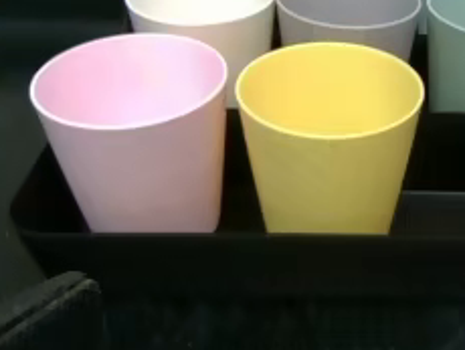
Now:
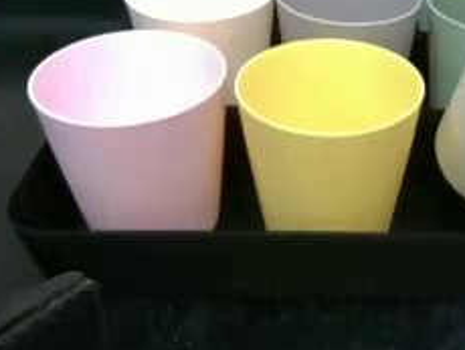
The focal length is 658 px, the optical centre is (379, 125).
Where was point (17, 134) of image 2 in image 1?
[18, 137]
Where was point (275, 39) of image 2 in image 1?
[276, 42]
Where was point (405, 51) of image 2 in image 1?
[405, 54]
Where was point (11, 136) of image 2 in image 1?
[12, 138]
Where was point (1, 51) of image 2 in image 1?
[3, 54]
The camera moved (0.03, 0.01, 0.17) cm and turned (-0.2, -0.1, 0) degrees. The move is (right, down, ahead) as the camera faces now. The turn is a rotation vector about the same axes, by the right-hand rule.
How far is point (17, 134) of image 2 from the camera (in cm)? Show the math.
Match in image 1: (18, 137)
Lens distortion: small
Corrected for the turn = (18, 137) rotated by (0.2, 0.1, 0) degrees = (20, 135)
Shift in x = 20 - 17 = 3 px, too small to triangulate
Estimated depth ~ 37.5 cm
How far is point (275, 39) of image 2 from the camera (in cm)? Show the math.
Match in image 1: (276, 42)
Lens distortion: small
Corrected for the turn = (276, 42) rotated by (0.2, 0.1, 0) degrees = (277, 40)
Shift in x = 277 - 275 = 2 px, too small to triangulate
Estimated depth ~ 37.4 cm
